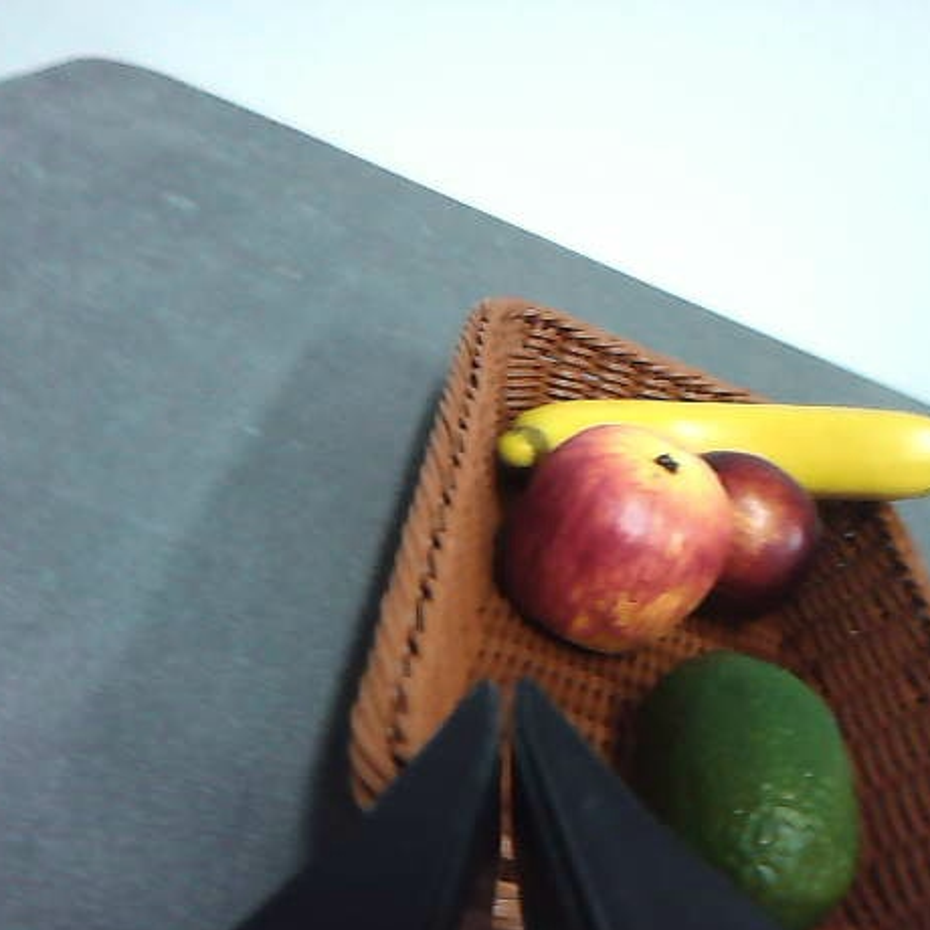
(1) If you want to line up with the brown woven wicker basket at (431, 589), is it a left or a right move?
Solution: Left
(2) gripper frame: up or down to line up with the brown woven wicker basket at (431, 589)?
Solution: Down
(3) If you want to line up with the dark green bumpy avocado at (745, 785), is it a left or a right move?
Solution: Right
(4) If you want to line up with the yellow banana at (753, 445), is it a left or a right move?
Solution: Right
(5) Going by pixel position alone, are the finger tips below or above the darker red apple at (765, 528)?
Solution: Below
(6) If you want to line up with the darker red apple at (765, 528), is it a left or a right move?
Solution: Right
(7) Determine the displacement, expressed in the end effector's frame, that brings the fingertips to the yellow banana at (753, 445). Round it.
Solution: Right 0.10 m, down 0.04 m, forward 0.25 m
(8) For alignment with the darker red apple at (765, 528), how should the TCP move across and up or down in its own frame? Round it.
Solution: Right 0.09 m, down 0.06 m
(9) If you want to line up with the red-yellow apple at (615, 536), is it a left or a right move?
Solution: Right
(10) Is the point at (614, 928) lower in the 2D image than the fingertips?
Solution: Yes
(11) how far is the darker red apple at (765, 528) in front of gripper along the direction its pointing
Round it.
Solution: ~0.20 m
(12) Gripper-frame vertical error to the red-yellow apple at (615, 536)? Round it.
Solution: Down 0.04 m
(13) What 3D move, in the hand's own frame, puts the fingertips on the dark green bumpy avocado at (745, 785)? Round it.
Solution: Right 0.06 m, down 0.08 m, forward 0.08 m
